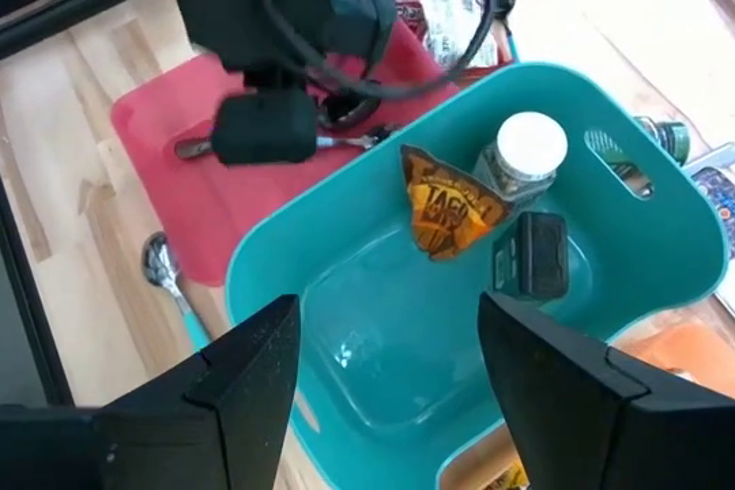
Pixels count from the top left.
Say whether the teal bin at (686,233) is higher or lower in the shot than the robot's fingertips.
Higher.

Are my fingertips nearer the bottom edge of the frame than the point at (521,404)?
No.

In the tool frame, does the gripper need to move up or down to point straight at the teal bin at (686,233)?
Down.

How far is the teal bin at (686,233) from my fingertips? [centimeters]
Approximately 25.5 centimeters.

